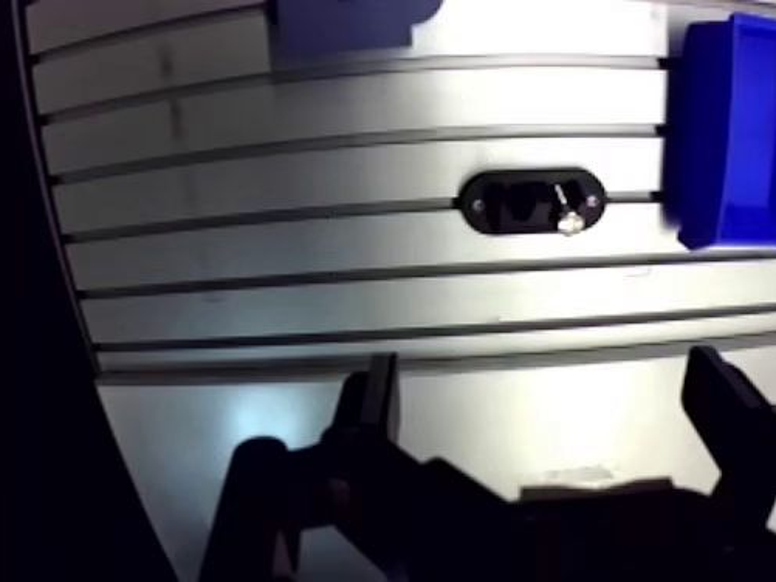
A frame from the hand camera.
**Question:** distance from the slotted table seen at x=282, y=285 to the black cradle seen at x=499, y=203? Tell me briefly.
**Answer:** Estimated: 173 millimeters.

**Question:** the black cradle, width
Tell me briefly.
**Answer:** 45 millimeters or so.

**Question:** how big is the black cradle lengthwise
Tell me briefly.
**Answer:** About 110 millimeters.

**Question:** Please report the distance between the lens and the slotted table. Tell me briefly.
**Answer:** Somewhere near 440 millimeters.

**Question:** Estimate the camera's range to the black cradle. Tell me briefly.
**Answer:** Estimated at 399 millimeters.

